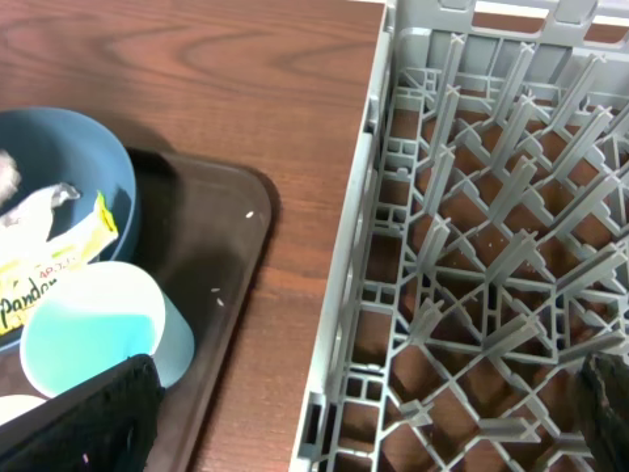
<question>Going by the image alone, is the light blue cup @ (106, 319) on the right or the left of the brown serving tray @ (205, 202)?</question>
<answer>left</answer>
<question>Image-space vertical direction needed to move the light blue cup @ (106, 319) onto the brown serving tray @ (205, 202): up or down?</question>
<answer>up</answer>
